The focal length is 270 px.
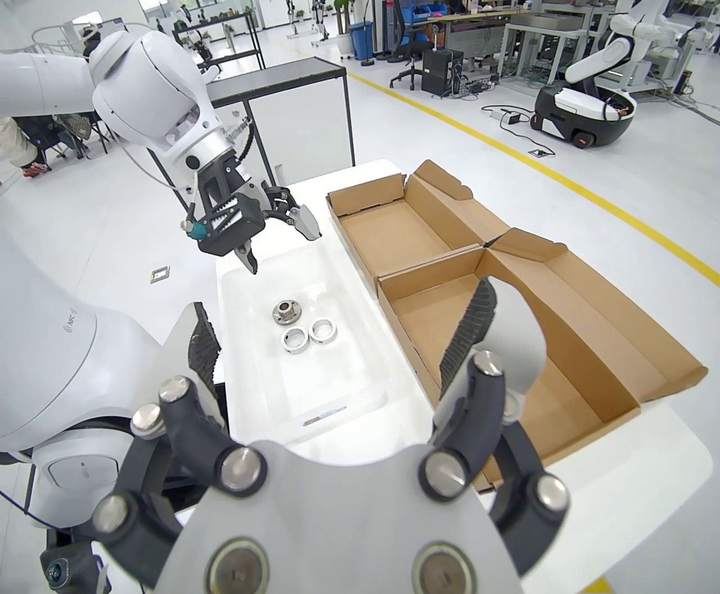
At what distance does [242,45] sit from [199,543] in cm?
598.6

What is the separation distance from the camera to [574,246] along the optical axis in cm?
143.4

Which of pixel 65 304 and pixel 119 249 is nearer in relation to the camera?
pixel 65 304

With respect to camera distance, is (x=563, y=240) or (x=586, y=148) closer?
(x=563, y=240)

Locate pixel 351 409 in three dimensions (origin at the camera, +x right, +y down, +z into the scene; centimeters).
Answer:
(0.4, 18.5, 40.0)

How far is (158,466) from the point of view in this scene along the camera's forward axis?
0.07 metres

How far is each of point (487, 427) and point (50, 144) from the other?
5260 mm

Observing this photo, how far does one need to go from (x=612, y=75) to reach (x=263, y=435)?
4399 millimetres

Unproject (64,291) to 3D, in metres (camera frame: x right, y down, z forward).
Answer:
(-0.418, 0.009, 0.385)

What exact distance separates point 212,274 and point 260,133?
91.6 cm

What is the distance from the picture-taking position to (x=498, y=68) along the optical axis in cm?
350.9

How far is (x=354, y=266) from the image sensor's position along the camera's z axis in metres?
0.59

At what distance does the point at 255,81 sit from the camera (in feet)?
3.22

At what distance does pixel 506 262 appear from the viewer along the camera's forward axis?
47.6 cm

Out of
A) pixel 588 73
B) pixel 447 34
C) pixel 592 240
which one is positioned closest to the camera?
pixel 592 240

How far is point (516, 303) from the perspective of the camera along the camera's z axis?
0.288 ft

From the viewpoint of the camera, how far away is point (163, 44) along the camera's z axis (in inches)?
9.92

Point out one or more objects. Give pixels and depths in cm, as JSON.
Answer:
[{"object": "shallow white plastic tray", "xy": [248, 282], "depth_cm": 59.6}]
